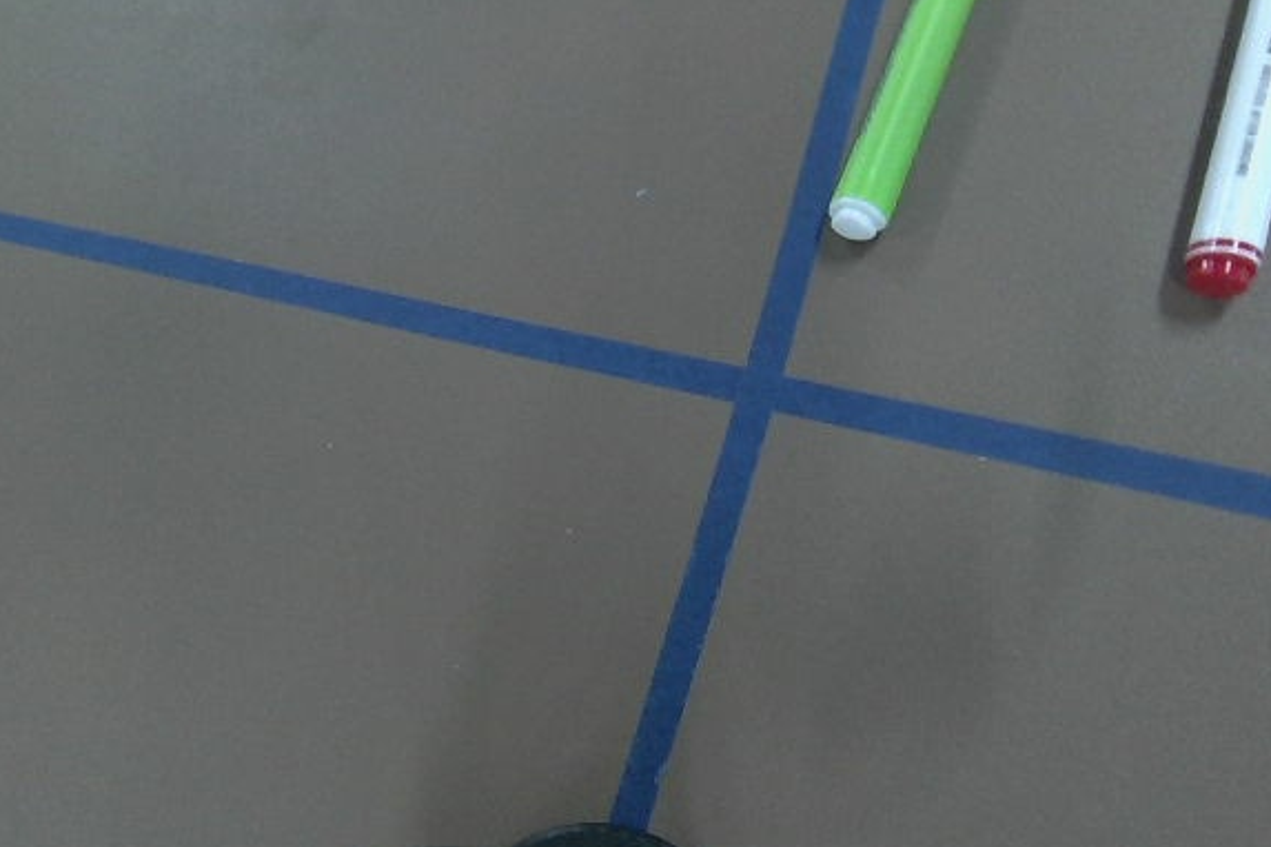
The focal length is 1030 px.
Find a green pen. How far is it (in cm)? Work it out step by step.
Location: (881, 158)
Opposite edges: (881, 84), (932, 104)
Apparent size = √((932 − 881)² + (104 − 84)²) = 55 px
True size ≈ 1.4 cm
Depth = focal length × true size / apparent size = 1030 × 1.4 / 55 = 26.2 cm
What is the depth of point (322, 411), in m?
0.304
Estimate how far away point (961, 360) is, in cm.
25.6
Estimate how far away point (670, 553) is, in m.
0.266
